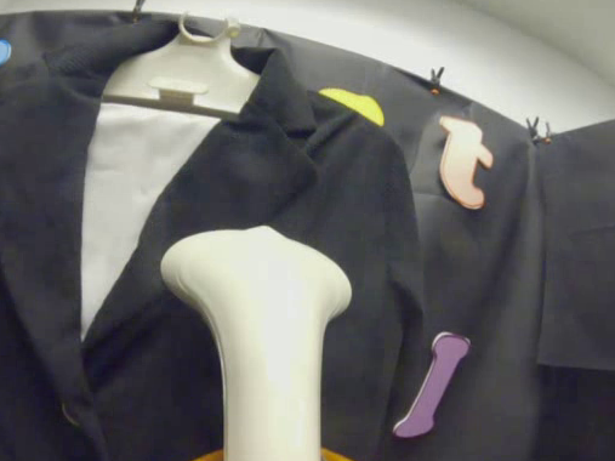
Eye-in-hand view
From the viewpoint of this shot, is the white panel near (129, 181) under 6 inches away? Write 1 for yes and 0 for no.
0

the depth at the dark suit jacket near (1, 316)?
6.5 inches

farther from camera: the spot at pixel (544, 144) than the spot at pixel (386, 312)? Write 1 for yes and 0 for no.
1

Say the depth of the garment steamer near (269, 398).
4.2 inches

How long would a straight line from the spot at pixel (376, 176) to the garment steamer near (269, 398) be?
9.5 inches

What's the spatial distance between the white panel near (129, 181) and the dark suit jacket near (1, 316)?
4.8 inches

The spot at pixel (67, 445) and the spot at pixel (376, 176): how much farther off is the second one?
6.2 inches

How far does the spot at pixel (165, 305) lie from the point of view of this shot?
8.1 inches

